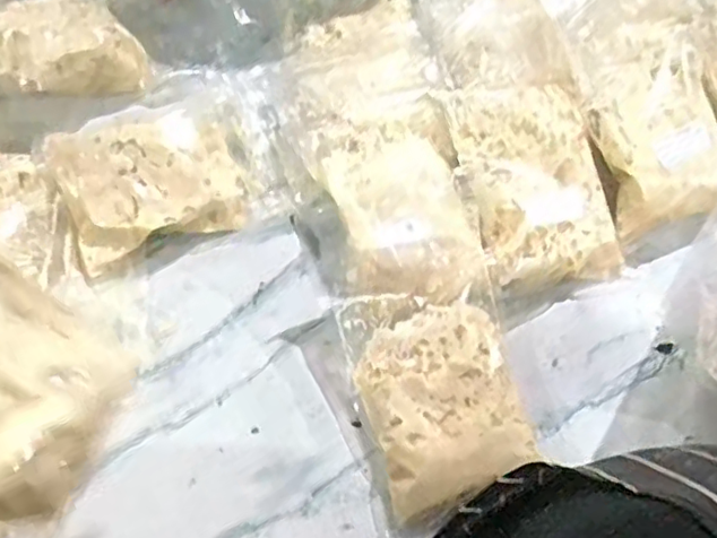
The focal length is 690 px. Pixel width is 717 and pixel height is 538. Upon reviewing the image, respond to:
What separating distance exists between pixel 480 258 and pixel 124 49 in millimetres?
363

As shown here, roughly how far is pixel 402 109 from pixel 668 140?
22.1 centimetres

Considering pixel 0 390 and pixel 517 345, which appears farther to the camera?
pixel 517 345

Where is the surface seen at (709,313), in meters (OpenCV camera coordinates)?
(0.264, 0.034, 0.517)

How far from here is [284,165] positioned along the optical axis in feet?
2.010

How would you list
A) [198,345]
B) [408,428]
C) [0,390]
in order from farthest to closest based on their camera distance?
[198,345] → [408,428] → [0,390]

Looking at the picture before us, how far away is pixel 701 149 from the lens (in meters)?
0.571

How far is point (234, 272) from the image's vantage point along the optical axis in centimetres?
58.9

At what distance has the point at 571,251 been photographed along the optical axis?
1.829 ft

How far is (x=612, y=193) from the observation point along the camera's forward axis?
0.579 meters

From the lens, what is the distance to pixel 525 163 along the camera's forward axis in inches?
22.39

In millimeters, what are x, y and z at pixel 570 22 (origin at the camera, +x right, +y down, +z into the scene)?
(179, -209, 580)

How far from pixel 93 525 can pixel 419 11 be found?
1.684 ft

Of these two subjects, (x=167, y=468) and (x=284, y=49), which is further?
(x=284, y=49)

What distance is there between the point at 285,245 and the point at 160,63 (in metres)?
0.216

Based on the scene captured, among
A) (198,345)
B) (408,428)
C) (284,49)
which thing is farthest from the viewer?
(284,49)

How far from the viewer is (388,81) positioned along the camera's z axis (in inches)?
23.20

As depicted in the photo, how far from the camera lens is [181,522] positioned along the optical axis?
1.729ft

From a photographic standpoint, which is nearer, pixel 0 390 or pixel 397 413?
pixel 0 390

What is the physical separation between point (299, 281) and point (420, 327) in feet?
0.370

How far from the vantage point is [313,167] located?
1.898 feet

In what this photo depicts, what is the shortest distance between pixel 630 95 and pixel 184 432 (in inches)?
17.90

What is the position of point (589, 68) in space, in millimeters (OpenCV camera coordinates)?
(195, -169, 579)
